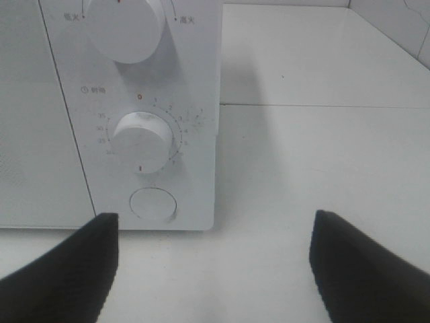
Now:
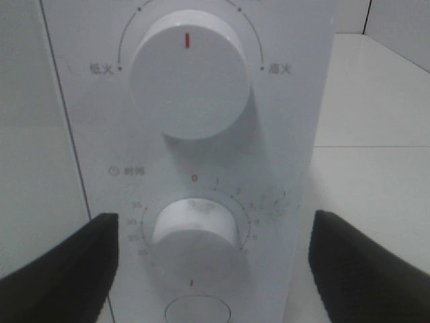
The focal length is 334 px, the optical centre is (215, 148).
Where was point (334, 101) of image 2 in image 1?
[305, 66]
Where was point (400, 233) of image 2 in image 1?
[331, 169]
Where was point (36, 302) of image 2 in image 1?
on the gripper
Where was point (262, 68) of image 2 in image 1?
[175, 19]
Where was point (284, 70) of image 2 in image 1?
[190, 21]
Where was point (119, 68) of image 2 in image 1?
[83, 17]
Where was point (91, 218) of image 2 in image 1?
[72, 124]
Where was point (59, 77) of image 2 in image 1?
[45, 22]
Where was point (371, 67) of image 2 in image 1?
[347, 36]
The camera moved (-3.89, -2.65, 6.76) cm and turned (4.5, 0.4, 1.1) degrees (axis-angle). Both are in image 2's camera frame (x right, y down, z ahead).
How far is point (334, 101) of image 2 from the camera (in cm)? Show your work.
Match in image 1: (305, 66)
Lens distortion: small
With the camera's turn undone = (305, 66) rotated by (-4.5, -0.4, -1.1) degrees = (300, 92)
Disparity in x = 300 - 334 = -34 px
Pixels from centre = 300 - 215 = 85 px
Depth = (focal length * move right - pixels from centre * move ahead) / disparity = (334 * (-3.89) - 85 * 6.76) / (-34) = (-1299.26 - 574.6) / (-34) = -1873.86 / (-34) = 55.1 cm
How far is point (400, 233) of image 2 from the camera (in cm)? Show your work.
Match in image 1: (331, 169)
Lens distortion: small
With the camera's turn undone = (331, 169) rotated by (-4.5, -0.4, -1.1) degrees = (330, 193)
Disparity in x = 330 - 400 = -70 px
Pixels from centre = 330 - 215 = 115 px
Depth = (focal length * move right - pixels from centre * move ahead) / disparity = (334 * (-3.89) - 115 * 6.76) / (-70) = (-1299.26 - 777.4) / (-70) = -2076.66 / (-70) = 29.7 cm
